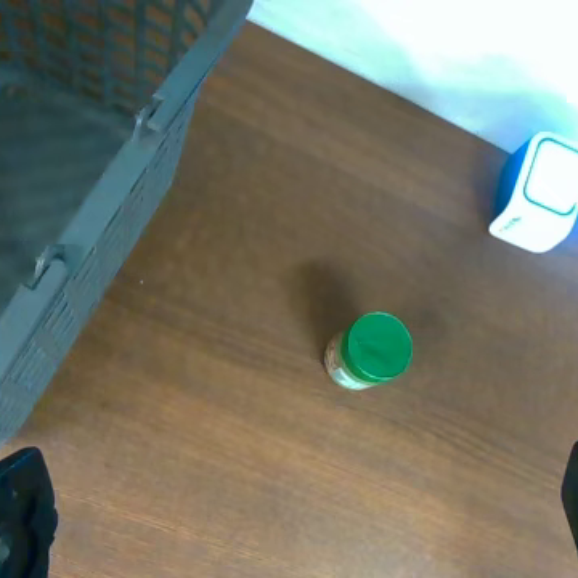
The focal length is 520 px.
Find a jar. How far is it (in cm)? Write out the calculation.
Location: (368, 354)
Endpoints: (350, 325), (388, 382)
Apparent span = sqrt((388 - 350)^2 + (382 - 325)^2) = 69 px
True span ≈ 6.3 cm
Distance from the camera = focal length * true span / apparent span = 520 * 6.3 / 69 = 47.5 cm
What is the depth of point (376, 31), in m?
0.65
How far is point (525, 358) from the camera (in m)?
0.65
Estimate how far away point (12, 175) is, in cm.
52.8
